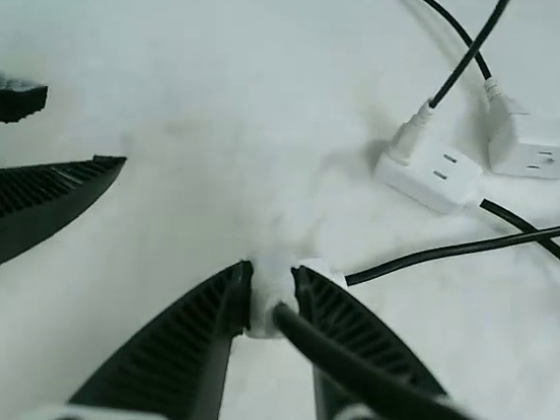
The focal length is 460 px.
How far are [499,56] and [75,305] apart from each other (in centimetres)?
28.5

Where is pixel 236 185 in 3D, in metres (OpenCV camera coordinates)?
(-0.023, -0.013, 0.248)

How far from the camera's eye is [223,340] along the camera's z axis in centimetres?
10.8

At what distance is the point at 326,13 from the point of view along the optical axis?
0.987 feet

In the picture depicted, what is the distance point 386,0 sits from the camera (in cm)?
30.7

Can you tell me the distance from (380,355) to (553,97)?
0.254 metres

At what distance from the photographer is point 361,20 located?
299 millimetres

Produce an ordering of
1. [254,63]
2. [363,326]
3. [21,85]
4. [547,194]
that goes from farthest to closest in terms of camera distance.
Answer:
[254,63] > [547,194] > [21,85] > [363,326]

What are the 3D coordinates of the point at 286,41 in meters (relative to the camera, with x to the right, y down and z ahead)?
(0.004, -0.107, 0.291)

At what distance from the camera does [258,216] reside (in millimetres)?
241

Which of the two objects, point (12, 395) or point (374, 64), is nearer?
point (12, 395)

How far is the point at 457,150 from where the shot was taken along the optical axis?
0.774 ft

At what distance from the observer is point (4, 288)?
223 millimetres

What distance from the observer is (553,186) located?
25.2 centimetres

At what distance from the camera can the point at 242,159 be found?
255 millimetres

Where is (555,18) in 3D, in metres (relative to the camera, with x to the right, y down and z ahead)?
(0.185, -0.128, 0.304)

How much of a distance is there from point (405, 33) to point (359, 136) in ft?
0.280

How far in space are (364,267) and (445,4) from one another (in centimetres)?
19.5

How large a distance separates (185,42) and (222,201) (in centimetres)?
11.3

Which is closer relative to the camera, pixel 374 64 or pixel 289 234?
pixel 289 234

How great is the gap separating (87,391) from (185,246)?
6.01 inches

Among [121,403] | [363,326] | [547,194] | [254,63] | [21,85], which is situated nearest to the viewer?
[121,403]
